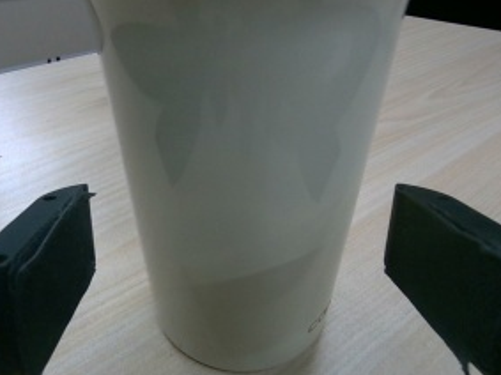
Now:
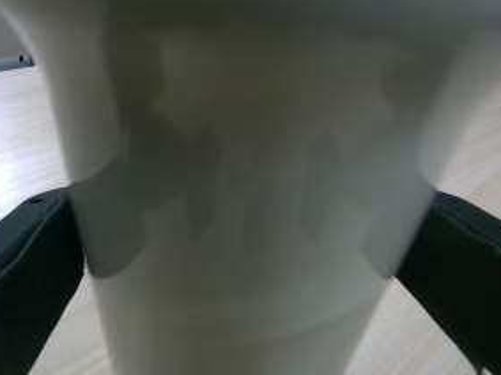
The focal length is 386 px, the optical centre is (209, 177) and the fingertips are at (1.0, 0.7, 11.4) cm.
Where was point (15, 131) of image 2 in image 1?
[53, 114]
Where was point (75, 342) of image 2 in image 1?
[118, 270]
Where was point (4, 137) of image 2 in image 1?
[44, 119]
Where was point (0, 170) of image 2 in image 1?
[44, 145]
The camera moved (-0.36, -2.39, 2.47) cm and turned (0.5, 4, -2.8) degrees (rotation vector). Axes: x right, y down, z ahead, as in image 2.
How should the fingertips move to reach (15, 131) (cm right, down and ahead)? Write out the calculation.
Same point in image 1: (53, 114)
Lens distortion: small
With the camera's turn undone = (53, 114) rotated by (-0.5, -4, 2.8) degrees = (24, 107)
Shift in y = 107 - 131 = -24 px
Pixels from centre = 107 - 177 = -70 px
Depth = (focal length · move down - pixels from centre · move ahead) / shift = (386 · (-2.39) - (-70) · 2.47) / (-24) = (-922.54 - (-172.9)) / (-24) = -749.64 / (-24) = 31.2 cm
Right of the camera = (x - centre x) · depth / focal length = (15 - 209) · 31.2 / 386 = -15.7 cm
Down from the camera = (y - centre y) · depth / focal length = (131 - 177) · 31.2 / 386 = -3.7 cm
From the fingertips = (right, down, depth) - fingertips = (-15.7, -3.7, 31.2) - (1.0, 0.7, 11.4) = (-16.7, -4.4, 19.8) cm
Would the fingertips close on that exact spot? no
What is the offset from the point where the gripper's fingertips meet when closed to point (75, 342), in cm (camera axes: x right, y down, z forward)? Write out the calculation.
Same point in image 1: (118, 270)
Lens distortion: small
With the camera's turn undone = (118, 270) rotated by (-0.5, -4, 2.8) degrees = (84, 270)
Shift in y = 270 - 342 = -72 px
Pixels from centre = 270 - 177 = 93 px
Depth = (focal length · move down - pixels from centre · move ahead) / shift = (386 · (-2.39) - 93 · 2.47) / (-72) = (-922.54 - 229.71) / (-72) = -1152.25 / (-72) = 16.0 cm
Right of the camera = (x - centre x) · depth / focal length = (75 - 209) · 16.0 / 386 = -5.6 cm
Down from the camera = (y - centre y) · depth / focal length = (342 - 177) · 16.0 / 386 = 6.8 cm
From the fingertips = (right, down, depth) - fingertips = (-5.6, 6.8, 16.0) - (1.0, 0.7, 11.4) = (-6.6, 6.1, 4.6) cm
Would the fingertips close on that exact spot? no
